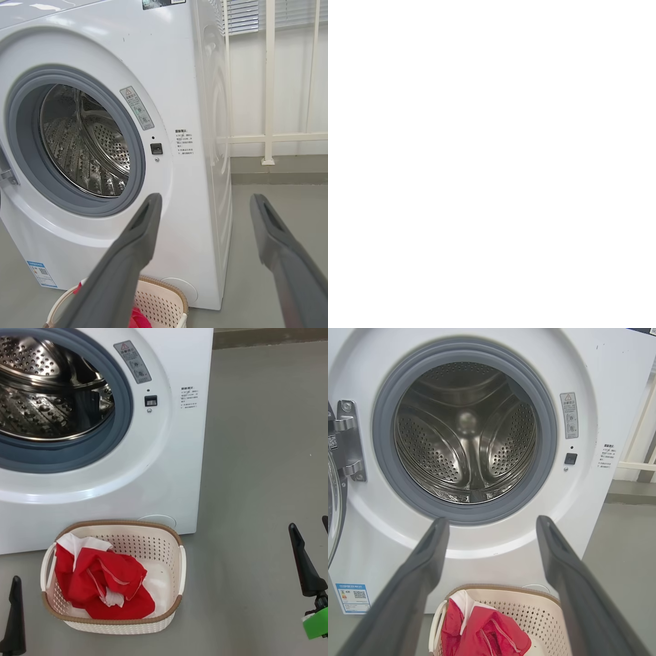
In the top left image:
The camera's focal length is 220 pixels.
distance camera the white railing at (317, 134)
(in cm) 109.1 cm
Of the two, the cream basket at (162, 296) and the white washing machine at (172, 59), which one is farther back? the cream basket
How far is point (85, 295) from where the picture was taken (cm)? 6.1 cm
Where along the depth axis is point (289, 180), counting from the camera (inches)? 43.5 in
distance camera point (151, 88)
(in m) 0.376 m
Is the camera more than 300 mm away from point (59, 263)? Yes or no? yes
